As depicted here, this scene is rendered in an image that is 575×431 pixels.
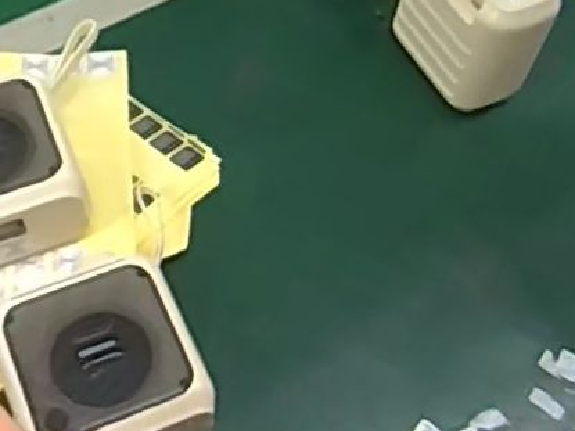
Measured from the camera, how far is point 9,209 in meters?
0.44

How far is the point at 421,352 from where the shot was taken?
1.615ft

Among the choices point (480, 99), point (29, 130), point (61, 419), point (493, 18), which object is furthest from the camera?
point (480, 99)

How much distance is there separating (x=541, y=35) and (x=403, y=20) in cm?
9.2

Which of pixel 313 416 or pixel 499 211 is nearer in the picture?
pixel 313 416

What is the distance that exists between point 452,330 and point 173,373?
0.18 metres

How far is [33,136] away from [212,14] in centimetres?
19.0

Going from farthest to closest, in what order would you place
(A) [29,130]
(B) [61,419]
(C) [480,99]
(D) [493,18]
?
(C) [480,99]
(D) [493,18]
(A) [29,130]
(B) [61,419]

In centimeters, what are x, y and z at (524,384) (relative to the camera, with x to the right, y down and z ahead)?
(12.4, 8.9, 48.0)

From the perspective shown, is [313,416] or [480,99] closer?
[313,416]

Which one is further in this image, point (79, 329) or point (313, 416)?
point (313, 416)

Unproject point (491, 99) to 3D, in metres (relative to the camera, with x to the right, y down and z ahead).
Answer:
(0.129, -0.074, 0.569)

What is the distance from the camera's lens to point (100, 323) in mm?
409

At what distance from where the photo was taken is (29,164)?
442 millimetres

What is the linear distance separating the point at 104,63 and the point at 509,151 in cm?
26.6

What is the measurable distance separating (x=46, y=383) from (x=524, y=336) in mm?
260

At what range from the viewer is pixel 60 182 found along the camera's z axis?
0.44 metres

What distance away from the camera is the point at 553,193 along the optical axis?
555 mm

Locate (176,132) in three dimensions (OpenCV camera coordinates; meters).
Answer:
(-0.068, -0.051, 0.536)

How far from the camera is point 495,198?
0.55 metres

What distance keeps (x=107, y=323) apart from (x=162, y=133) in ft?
0.53

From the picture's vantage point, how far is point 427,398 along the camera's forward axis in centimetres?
47.1

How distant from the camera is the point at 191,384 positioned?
403mm
